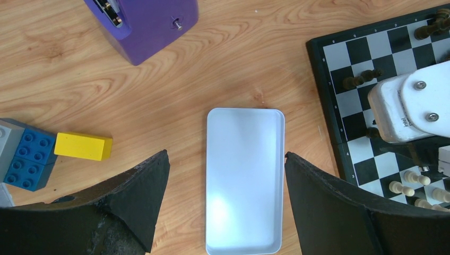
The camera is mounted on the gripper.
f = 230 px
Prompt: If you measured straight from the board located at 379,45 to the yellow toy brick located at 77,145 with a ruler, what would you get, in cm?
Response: Best guess: 39.8cm.

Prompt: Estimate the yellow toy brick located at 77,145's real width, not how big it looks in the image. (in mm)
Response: Maybe 26mm.

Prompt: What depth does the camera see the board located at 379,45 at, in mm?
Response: Estimated at 307mm.

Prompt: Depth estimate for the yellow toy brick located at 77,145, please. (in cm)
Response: Approximately 25.2cm.

